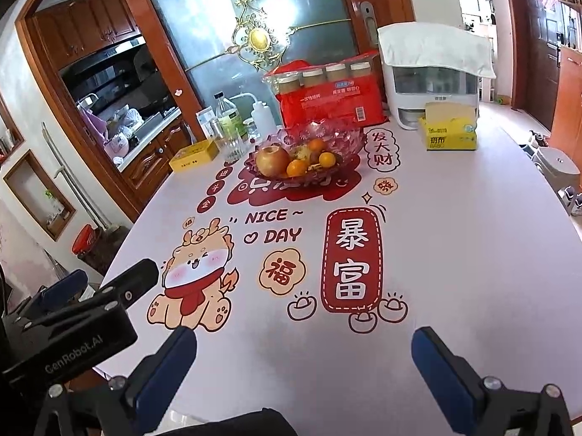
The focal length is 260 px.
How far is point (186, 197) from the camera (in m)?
0.68
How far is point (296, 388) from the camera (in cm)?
29.9
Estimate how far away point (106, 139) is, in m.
1.23
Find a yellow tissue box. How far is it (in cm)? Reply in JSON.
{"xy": [455, 134], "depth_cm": 46.6}
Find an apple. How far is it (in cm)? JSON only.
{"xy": [273, 161], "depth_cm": 46.2}
